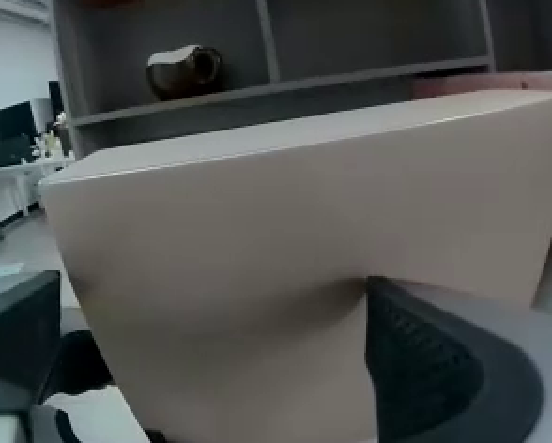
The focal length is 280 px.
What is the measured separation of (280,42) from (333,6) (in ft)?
0.362

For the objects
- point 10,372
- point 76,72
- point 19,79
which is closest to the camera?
point 10,372

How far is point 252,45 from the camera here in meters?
0.407

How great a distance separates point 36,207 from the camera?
9.338 ft

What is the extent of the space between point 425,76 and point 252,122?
0.287 meters

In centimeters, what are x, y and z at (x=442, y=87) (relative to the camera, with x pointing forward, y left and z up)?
(35.3, -24.0, 16.8)

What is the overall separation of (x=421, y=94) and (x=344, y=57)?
0.139 metres

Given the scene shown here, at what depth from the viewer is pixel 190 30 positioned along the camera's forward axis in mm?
387

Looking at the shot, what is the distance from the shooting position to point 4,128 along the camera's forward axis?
1.863 meters

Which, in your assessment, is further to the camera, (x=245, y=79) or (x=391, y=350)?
(x=245, y=79)

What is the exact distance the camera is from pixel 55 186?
0.086 metres

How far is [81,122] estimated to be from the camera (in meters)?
0.329

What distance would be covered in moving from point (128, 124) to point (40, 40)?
4.258 m

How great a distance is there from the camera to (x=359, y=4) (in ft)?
1.278

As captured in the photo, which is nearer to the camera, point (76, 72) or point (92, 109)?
point (76, 72)

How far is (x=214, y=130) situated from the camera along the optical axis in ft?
1.517

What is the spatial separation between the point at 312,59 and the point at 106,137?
1.279 ft

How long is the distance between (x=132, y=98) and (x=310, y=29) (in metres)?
0.342

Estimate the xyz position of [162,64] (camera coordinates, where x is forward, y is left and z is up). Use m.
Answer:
(0.315, 0.147, 0.206)

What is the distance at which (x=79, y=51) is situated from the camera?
325 millimetres

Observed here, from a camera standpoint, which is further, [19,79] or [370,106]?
[19,79]

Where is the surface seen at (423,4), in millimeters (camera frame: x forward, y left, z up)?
(391, -281, 348)

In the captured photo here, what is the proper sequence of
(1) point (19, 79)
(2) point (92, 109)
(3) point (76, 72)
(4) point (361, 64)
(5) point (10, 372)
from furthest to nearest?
1. (1) point (19, 79)
2. (4) point (361, 64)
3. (2) point (92, 109)
4. (3) point (76, 72)
5. (5) point (10, 372)
